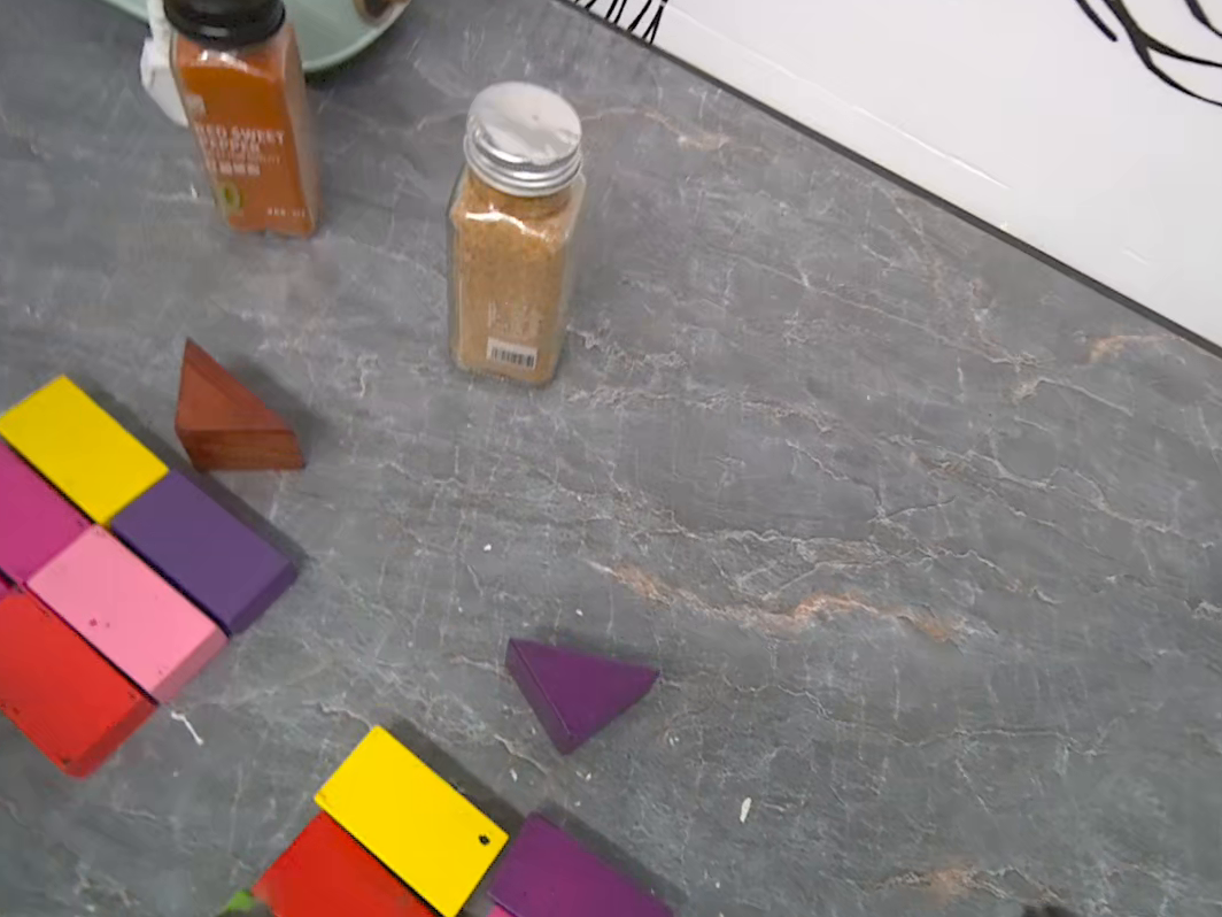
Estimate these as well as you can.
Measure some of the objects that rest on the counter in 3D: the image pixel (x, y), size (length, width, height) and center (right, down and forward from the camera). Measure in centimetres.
glass spice jar: [516, 203]; [4.9, 4.5, 11.5]; [-4.0, -7.3, 33.2] cm
brown triangular block: [221, 424]; [5.4, 2.9, 3.0]; [-15.4, -0.7, 31.8] cm

